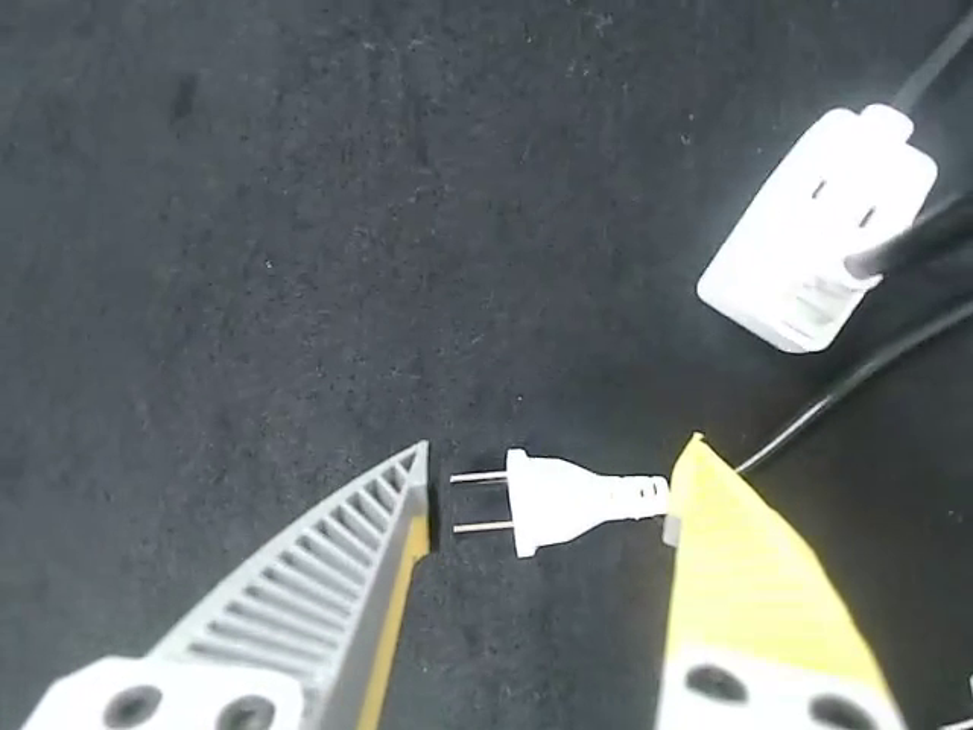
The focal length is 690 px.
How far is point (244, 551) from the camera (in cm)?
18.3
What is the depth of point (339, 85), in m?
0.18
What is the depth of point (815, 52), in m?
0.17
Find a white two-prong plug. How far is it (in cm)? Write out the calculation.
Pixel: (561, 504)
Edges: (549, 545), (565, 461)
Size in pixels = sqrt((565 - 549)**2 + (545 - 461)**2) = 86 px
Actual size ~ 2.0 cm
Depth = focal length * actual size / size in pixels = 690 * 2.0 / 86 = 16.0 cm
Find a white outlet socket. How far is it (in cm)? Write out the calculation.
Pixel: (820, 228)
Edges: (765, 181), (867, 250)
Size in pixels = sqrt((867 - 765)**2 + (250 - 181)**2) = 123 px
Actual size ~ 2.7 cm
Depth = focal length * actual size / size in pixels = 690 * 2.7 / 123 = 15.1 cm
